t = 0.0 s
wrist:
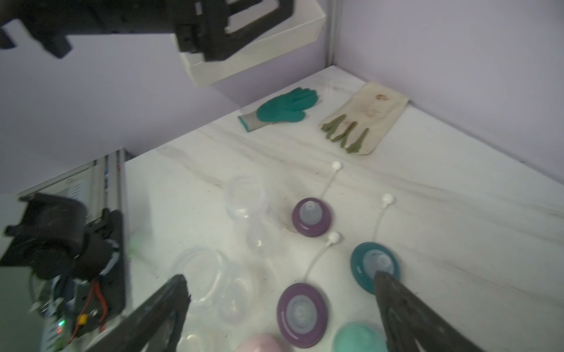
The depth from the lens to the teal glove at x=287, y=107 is 55 cm.
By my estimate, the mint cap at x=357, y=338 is 23 cm from the camera.
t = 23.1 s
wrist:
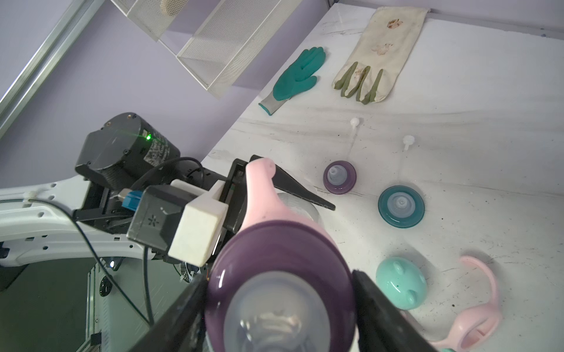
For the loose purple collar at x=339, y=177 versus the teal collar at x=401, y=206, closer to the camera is the teal collar.
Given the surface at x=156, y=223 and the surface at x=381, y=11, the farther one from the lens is the surface at x=381, y=11.
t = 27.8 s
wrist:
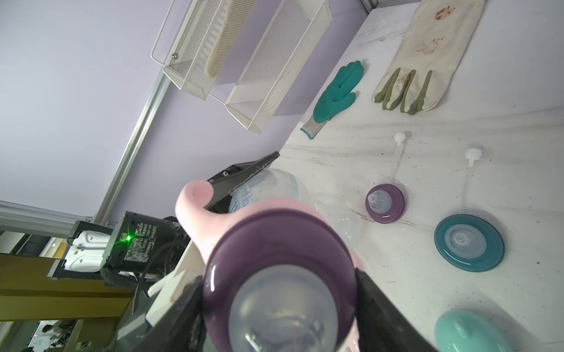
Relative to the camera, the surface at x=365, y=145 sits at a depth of 45 cm.
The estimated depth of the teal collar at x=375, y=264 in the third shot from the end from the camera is 28 cm.
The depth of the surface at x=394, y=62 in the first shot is 54 cm.
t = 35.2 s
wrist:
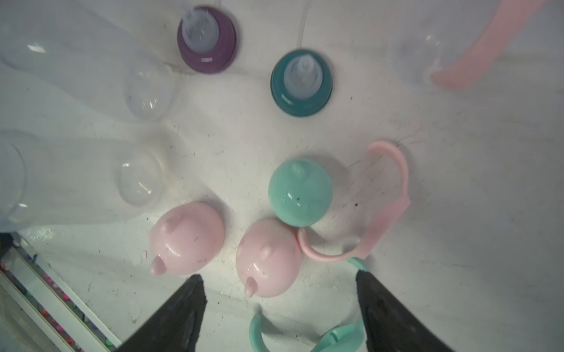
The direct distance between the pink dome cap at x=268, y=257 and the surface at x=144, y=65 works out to 26 cm.
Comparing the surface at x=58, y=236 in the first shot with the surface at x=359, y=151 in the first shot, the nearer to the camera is the surface at x=58, y=236 in the first shot.
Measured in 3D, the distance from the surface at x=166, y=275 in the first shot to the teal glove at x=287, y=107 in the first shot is 45 cm.
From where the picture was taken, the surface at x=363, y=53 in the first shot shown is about 61 cm away.
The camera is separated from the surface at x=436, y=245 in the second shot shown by 31 cm.
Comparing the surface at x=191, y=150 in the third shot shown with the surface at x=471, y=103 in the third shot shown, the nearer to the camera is the surface at x=471, y=103 in the third shot shown.
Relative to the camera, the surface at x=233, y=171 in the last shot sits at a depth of 23 cm.
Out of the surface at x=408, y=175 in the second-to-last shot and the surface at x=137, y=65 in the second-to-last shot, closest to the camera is the surface at x=408, y=175 in the second-to-last shot.
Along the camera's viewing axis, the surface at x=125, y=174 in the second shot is 17 cm out.
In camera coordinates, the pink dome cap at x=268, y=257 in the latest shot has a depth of 18 cm.
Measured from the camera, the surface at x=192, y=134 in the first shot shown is 56 cm away.
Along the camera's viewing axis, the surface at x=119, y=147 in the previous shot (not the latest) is 57 cm out.
